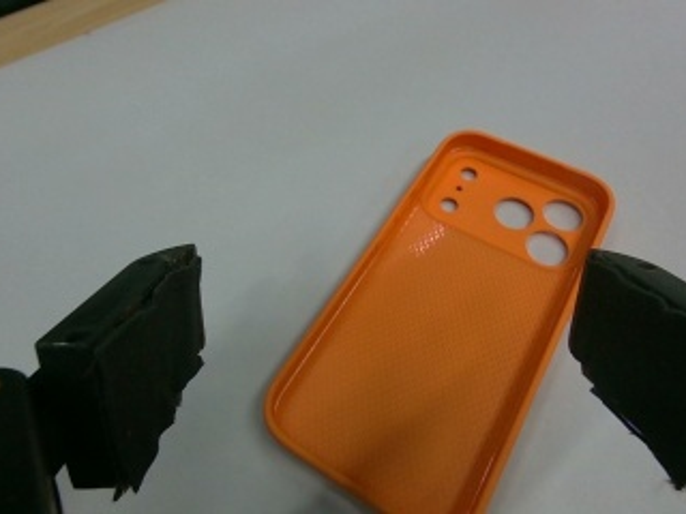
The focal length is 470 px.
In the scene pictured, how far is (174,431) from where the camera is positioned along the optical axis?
0.156 m

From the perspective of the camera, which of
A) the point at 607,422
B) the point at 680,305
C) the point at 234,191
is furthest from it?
the point at 234,191

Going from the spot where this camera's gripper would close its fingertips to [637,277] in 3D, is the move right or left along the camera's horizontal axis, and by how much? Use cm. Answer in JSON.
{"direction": "right", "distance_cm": 4.1}

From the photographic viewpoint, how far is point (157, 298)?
0.078 metres

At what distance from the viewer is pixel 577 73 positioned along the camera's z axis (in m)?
0.248

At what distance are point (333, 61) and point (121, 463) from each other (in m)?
0.241

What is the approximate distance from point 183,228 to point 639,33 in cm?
27.5

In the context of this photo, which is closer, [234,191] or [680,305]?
[680,305]

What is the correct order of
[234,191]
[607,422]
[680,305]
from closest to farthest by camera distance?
1. [680,305]
2. [607,422]
3. [234,191]

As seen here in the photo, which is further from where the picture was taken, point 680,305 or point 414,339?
point 414,339

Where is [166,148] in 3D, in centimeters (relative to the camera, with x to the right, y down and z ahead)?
(-8.7, -5.3, 22.8)

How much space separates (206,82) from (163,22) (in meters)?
0.071

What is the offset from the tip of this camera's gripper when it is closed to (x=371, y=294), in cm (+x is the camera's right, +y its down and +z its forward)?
(0.1, 0.7, 6.5)

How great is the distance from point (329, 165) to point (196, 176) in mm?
62

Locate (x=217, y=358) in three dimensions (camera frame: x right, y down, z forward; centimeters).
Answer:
(-4.6, 3.7, 16.9)

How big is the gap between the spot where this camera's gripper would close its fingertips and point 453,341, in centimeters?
6.6

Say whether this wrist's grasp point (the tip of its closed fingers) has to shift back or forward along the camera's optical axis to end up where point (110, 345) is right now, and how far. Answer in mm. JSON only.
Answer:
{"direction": "back", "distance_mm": 48}

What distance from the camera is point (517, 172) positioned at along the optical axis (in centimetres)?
20.7

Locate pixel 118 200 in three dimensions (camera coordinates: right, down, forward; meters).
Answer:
(-0.102, -0.026, 0.211)

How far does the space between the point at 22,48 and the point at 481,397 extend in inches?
14.07

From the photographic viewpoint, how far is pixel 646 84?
0.795 feet

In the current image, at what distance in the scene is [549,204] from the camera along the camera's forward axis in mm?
201

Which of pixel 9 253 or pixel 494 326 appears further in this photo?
pixel 9 253

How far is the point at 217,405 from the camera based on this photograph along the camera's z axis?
160 mm

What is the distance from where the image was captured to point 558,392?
15.9cm

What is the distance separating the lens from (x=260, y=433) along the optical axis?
15.5cm

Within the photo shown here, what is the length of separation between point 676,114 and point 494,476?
0.665ft
